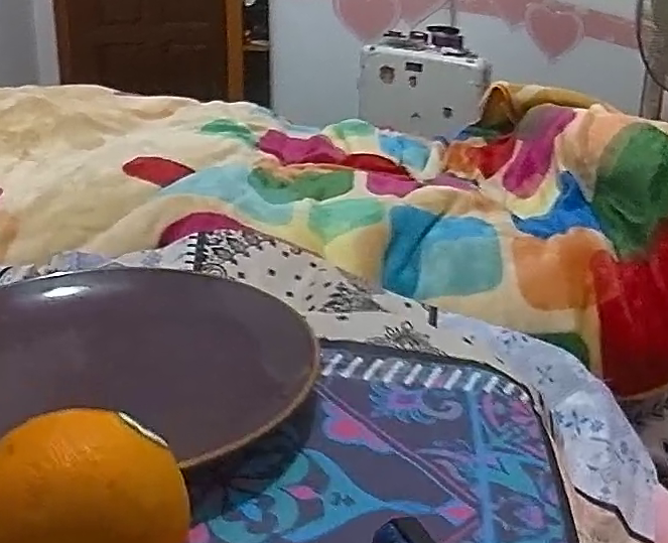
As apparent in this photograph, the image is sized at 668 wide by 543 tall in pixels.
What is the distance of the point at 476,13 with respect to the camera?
76.02 inches

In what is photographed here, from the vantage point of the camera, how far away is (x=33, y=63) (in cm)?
249.3

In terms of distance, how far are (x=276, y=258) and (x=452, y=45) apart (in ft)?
4.879

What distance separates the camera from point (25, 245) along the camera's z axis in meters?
0.538

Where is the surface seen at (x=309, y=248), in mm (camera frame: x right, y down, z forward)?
(-21, -20, 555)

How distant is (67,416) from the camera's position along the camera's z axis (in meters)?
0.147

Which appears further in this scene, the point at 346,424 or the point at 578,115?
the point at 578,115

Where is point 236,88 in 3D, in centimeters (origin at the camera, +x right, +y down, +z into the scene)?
(-29.9, -62.1, 203.6)

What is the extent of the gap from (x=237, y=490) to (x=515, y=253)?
1.434 ft

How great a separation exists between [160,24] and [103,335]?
254.2 centimetres

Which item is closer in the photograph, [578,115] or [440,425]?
[440,425]

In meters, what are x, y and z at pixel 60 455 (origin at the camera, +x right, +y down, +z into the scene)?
(-0.064, 0.044, 0.134)

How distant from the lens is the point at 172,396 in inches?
10.20

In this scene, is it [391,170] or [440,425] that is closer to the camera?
[440,425]

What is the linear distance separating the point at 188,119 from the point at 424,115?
3.044 feet

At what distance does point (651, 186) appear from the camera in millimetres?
606

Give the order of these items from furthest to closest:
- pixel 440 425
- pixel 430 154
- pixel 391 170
pixel 430 154, pixel 391 170, pixel 440 425

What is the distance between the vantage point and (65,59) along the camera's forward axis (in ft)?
8.414

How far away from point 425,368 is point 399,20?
188.3 centimetres

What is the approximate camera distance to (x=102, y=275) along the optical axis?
0.343 m

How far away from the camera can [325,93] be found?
2054 millimetres

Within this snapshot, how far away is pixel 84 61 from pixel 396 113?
63.50 inches

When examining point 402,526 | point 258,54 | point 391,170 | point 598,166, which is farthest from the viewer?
point 258,54
